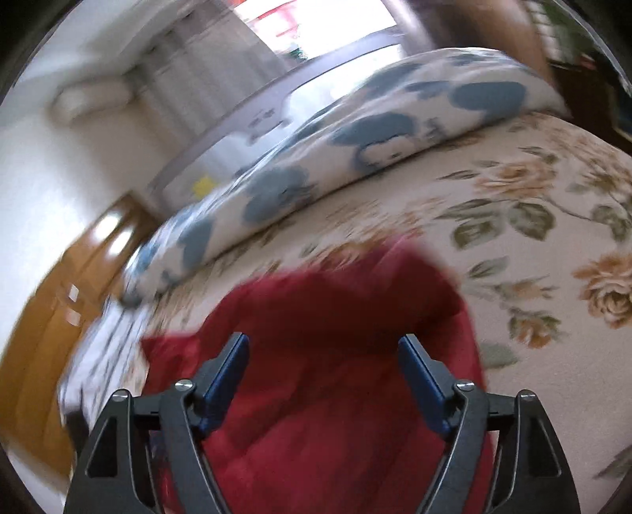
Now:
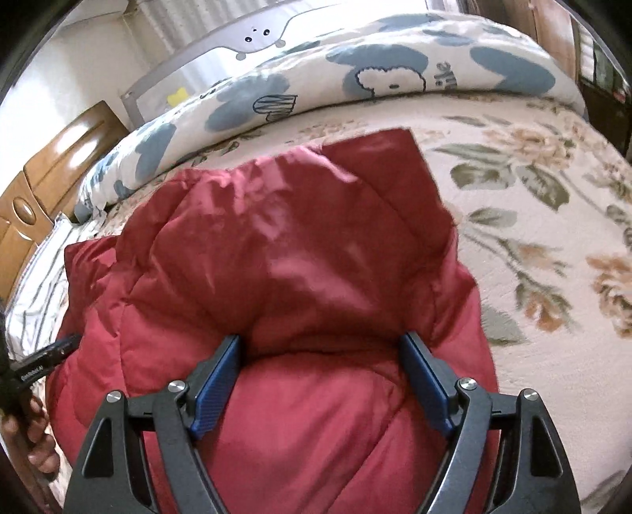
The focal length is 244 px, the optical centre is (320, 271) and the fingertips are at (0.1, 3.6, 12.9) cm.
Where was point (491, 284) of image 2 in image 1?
[487, 324]
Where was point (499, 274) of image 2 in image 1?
[494, 315]
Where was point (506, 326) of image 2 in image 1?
[501, 353]
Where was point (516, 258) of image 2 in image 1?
[509, 297]
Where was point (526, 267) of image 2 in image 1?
[517, 302]
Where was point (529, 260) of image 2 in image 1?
[520, 295]
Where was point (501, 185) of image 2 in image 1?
[492, 235]
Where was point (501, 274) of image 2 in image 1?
[495, 315]
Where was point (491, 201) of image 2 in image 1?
[485, 254]
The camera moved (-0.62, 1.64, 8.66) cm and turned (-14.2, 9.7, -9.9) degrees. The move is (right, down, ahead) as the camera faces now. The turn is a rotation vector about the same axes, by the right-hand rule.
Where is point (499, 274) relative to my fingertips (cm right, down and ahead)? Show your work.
Same point in image 1: (494, 315)
Lens distortion: large, but it mostly cancels out here
With the camera's turn undone = (494, 315) rotated by (14.2, -9.7, 9.9) degrees = (431, 275)
Disparity in x = 431 − 499 = -68 px
Pixels from centre = 431 − 320 = 111 px
Depth = (focal length × move right − pixels from centre × move ahead) / disparity = (244 × (-0.62) − 111 × 8.66) / (-68) = (-151.28 − 961.26) / (-68) = -1112.54 / (-68) = 16.4 cm
Right of the camera ≈ 15.0 cm
Down from the camera ≈ 0.3 cm
From the fingertips = (right, down, depth) − fingertips = (15.0, 0.3, 16.4) − (0.1, 3.6, 12.9) = (14.9, -3.3, 3.5) cm
Is that point where the fingertips would close? no
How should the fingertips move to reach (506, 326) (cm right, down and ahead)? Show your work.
Same point in image 1: (501, 353)
Lens distortion: large, but it mostly cancels out here
With the camera's turn undone = (501, 353) rotated by (14.2, -9.7, 9.9) degrees = (427, 307)
Disparity in x = 427 − 506 = -79 px
Pixels from centre = 427 − 320 = 107 px
Depth = (focal length × move right − pixels from centre × move ahead) / disparity = (244 × (-0.62) − 107 × 8.66) / (-79) = (-151.28 − 926.62) / (-79) = -1077.9 / (-79) = 13.6 cm
Right of the camera ≈ 13.5 cm
Down from the camera ≈ 4.0 cm
From the fingertips = (right, down, depth) − fingertips = (13.5, 4.0, 13.6) − (0.1, 3.6, 12.9) = (13.4, 0.4, 0.7) cm
Is that point where the fingertips would close? no
